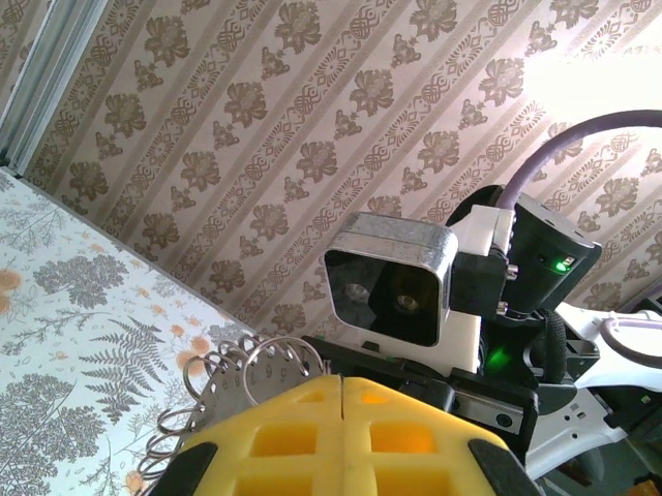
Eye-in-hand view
point-to-point distance point (x=182, y=261)–point (x=67, y=412) (inches): 14
point-to-point distance point (x=588, y=390)–point (x=303, y=192) (inches): 19
point-to-point distance point (x=154, y=93)–point (x=520, y=368) (inches): 25
depth to point (x=154, y=93) (inches): 24
point (x=67, y=412) depth (inches): 16
camera depth of point (x=446, y=308) (inches): 6
